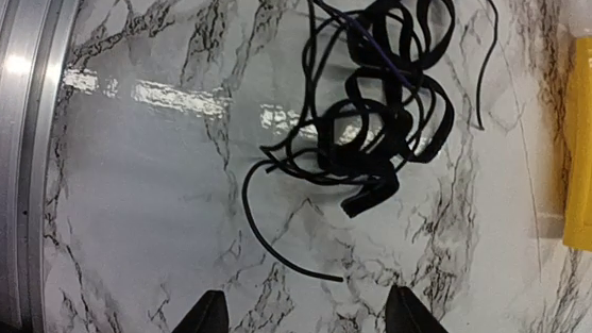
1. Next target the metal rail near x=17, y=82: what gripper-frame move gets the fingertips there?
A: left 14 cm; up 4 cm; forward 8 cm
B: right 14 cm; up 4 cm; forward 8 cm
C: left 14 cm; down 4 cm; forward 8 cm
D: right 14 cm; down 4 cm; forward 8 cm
A: left 14 cm; up 4 cm; forward 8 cm
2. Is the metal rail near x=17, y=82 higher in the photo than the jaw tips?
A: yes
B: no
A: yes
